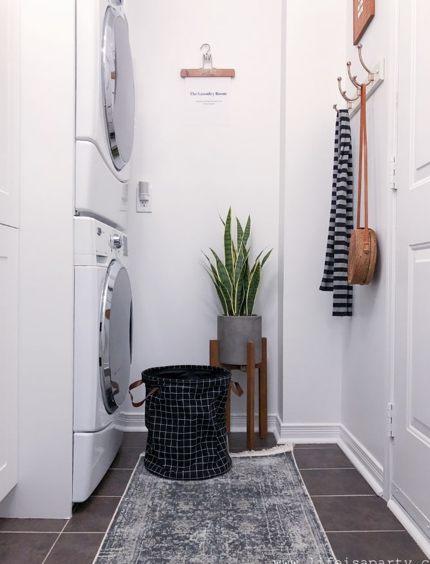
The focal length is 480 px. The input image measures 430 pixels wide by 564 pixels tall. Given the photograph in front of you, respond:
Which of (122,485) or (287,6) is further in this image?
(287,6)

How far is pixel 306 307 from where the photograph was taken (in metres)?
2.16

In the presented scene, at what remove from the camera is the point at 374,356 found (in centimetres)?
172

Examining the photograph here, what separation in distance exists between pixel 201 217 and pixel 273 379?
0.87 meters

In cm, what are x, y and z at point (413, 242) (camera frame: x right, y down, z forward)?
(58, -11, 140)

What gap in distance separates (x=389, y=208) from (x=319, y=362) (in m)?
0.86

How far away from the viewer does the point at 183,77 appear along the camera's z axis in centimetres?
231

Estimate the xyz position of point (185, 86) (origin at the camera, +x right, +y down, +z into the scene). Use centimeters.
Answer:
(-14, -94, 231)

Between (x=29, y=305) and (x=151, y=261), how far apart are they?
94 cm

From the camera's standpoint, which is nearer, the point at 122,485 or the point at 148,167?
the point at 122,485

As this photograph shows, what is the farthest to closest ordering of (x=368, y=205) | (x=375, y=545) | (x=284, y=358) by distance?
(x=284, y=358) > (x=368, y=205) > (x=375, y=545)

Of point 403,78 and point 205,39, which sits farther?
point 205,39

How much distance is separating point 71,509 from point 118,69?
57.1 inches

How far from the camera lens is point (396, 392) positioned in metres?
1.53

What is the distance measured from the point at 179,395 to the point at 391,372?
72cm

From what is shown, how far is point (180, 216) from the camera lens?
7.63 ft

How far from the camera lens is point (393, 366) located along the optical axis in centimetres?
155

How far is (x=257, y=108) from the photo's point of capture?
2330mm

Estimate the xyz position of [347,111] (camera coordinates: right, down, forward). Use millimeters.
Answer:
(545, -705, 1981)

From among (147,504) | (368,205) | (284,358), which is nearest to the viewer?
(147,504)

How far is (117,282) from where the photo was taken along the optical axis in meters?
1.67

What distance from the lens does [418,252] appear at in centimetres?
138

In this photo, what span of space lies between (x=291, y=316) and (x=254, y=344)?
0.76ft
